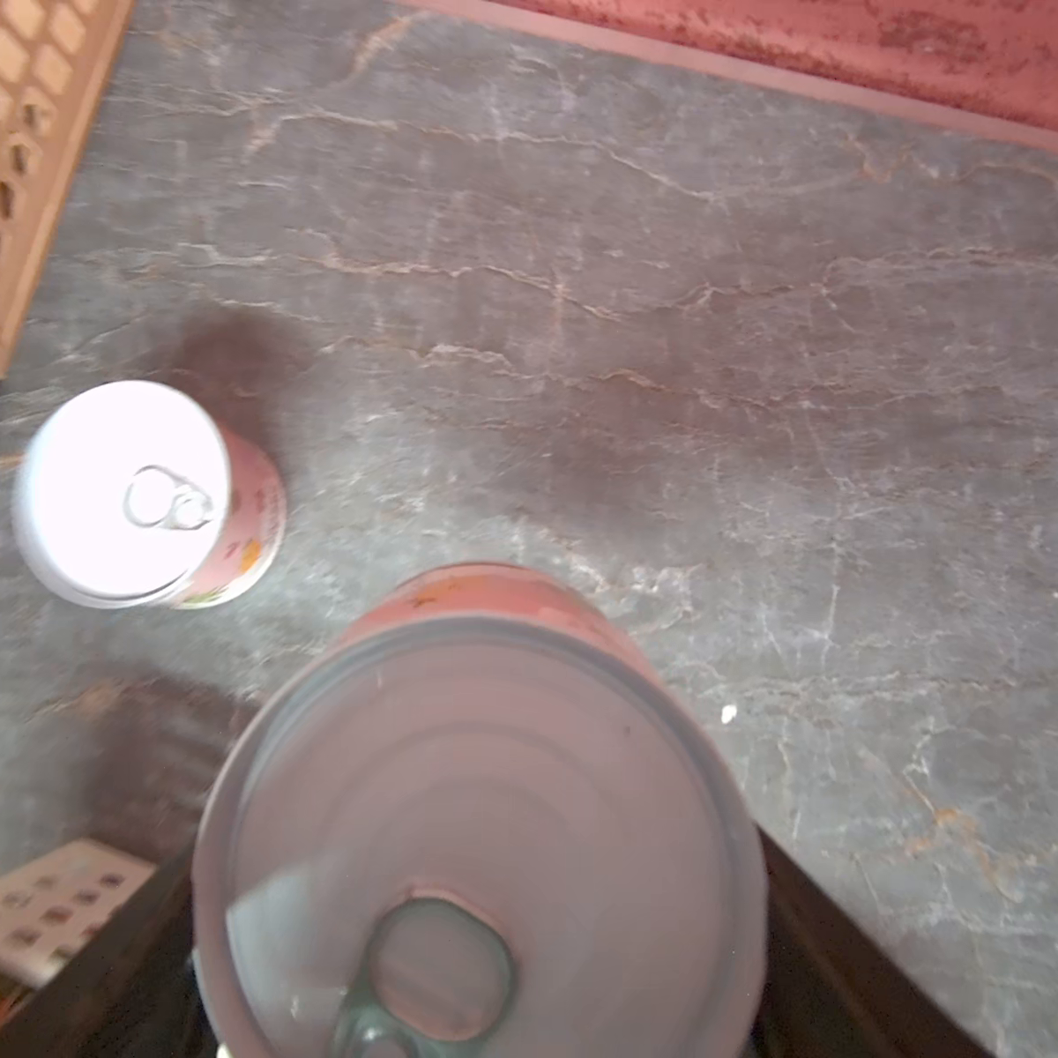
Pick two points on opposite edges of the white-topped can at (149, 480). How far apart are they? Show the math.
True size ~ 7.4 cm
Opposite edges: (149, 382), (149, 604)
Size in pixels = 604 - 382 = 222 px
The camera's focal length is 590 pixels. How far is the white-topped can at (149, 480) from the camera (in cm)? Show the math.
Distance = focal length * true size / size in pixels = 590 * 7.4 / 222 = 19.7 cm
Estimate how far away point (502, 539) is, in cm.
26.5
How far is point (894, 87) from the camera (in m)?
0.302
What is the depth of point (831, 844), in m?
0.245
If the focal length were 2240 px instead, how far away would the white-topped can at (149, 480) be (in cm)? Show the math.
Distance = focal length * true size / size in pixels = 2240 * 7.4 / 222 = 74.7 cm
